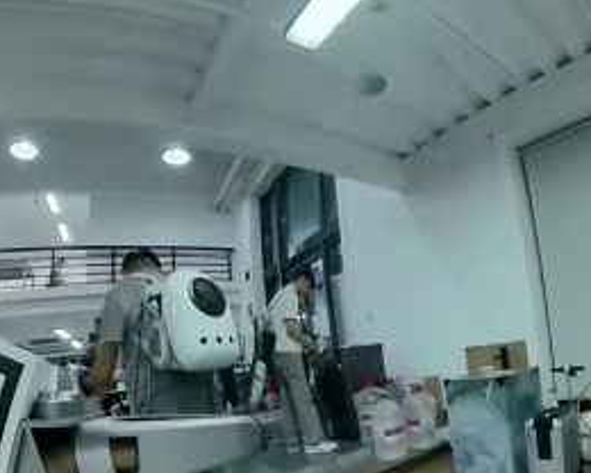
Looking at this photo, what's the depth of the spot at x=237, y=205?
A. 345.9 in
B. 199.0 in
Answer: A.
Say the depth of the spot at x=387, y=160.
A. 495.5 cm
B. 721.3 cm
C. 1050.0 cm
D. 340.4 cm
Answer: D.
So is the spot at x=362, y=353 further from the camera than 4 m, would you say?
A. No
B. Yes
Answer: A.
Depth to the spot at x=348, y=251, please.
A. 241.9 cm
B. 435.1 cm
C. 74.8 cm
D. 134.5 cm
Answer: B.
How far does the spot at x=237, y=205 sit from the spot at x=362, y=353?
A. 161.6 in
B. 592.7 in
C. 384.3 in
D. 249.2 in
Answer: D.
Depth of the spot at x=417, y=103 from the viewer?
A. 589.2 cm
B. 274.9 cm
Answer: B.
